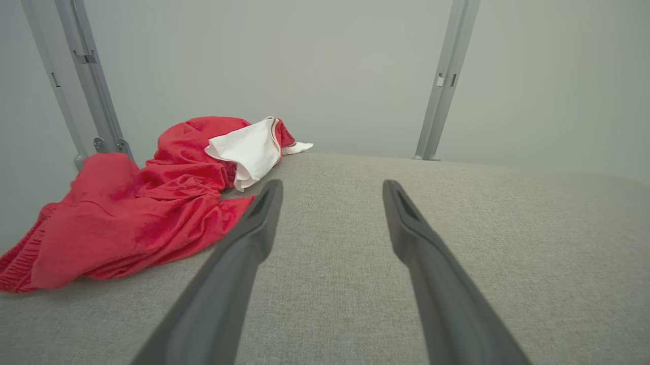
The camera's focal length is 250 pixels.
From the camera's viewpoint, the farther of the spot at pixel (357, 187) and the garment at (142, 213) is the spot at pixel (357, 187).
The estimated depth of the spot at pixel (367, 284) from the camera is 22.8 cm.
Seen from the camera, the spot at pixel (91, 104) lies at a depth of 71.8 cm.
